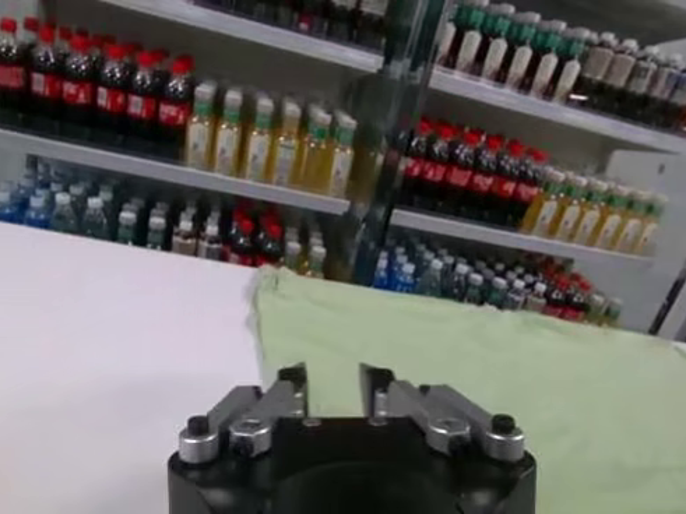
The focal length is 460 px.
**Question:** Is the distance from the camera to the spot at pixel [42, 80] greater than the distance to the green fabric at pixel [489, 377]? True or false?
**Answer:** True

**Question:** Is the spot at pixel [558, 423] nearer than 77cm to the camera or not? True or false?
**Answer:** True

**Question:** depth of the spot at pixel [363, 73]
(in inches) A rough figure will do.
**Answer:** 52in.

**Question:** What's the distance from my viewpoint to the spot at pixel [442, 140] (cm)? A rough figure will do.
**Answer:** Close to 125cm.

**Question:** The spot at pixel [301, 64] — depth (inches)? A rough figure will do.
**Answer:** I'd estimate 54in.

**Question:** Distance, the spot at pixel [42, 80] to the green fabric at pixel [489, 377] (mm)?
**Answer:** Looks like 1102mm.

